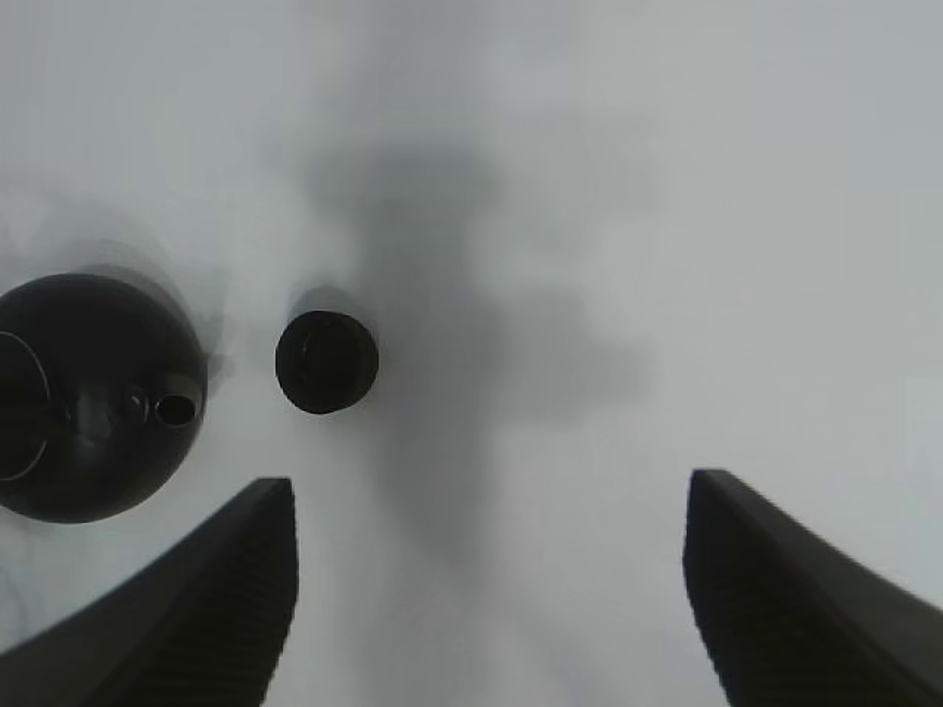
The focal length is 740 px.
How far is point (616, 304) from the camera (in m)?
0.318
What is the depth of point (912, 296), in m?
0.280
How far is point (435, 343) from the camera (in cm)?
34.4
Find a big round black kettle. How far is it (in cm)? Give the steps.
Position in the image: (103, 361)
Opposite edges: (103, 277), (103, 517)
Size in the image = 517 - 277 = 240 px
Physical size ≈ 10.6 cm
Depth = focal length · physical size / size in the image = 740 · 10.6 / 240 = 32.7 cm
